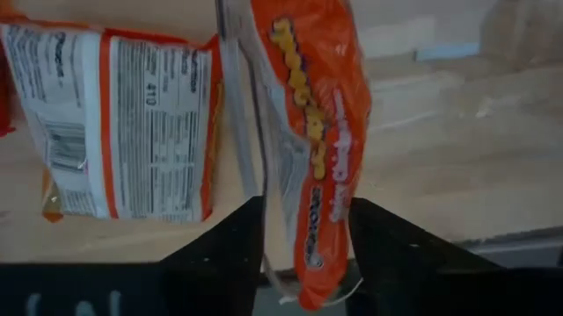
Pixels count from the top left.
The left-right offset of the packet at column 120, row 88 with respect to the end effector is 103 millimeters left.
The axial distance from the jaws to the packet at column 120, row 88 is 67 millimeters.
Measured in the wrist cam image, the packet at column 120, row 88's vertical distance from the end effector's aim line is 39 millimeters up.
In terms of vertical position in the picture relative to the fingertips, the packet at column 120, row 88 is further up.
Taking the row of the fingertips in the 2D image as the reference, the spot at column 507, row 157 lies above it.
